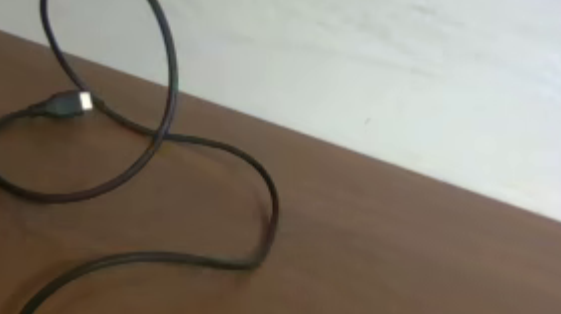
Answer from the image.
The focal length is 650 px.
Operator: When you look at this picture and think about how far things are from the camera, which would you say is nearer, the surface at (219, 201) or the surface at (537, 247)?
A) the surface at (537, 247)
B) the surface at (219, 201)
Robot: B)
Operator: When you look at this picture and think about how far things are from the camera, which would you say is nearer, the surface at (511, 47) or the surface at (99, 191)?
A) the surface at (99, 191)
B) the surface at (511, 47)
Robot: A)
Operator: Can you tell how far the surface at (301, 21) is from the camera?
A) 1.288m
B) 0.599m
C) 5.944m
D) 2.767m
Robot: B)
